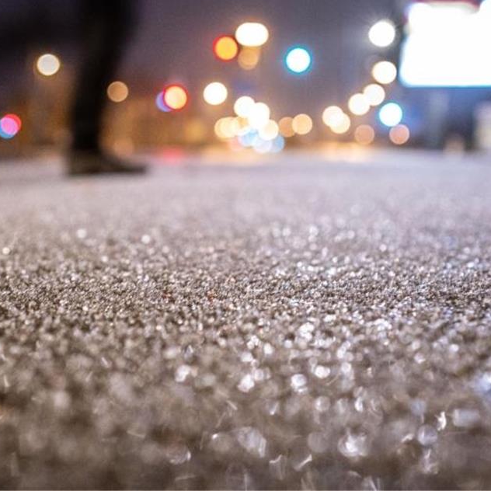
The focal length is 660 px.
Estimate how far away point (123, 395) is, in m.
0.63
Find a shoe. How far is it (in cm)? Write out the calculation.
Position in the image: (99, 163)
Opposite edges: (67, 161), (145, 167)
Size in the image = sqrt((145 - 67)^2 + (167 - 161)^2) = 78 px
Real size ≈ 26.0 cm
Distance from the camera = focal length * real size / size in the image = 660 * 26.0 / 78 = 220.0 cm
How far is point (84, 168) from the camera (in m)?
2.17
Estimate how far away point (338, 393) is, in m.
0.63
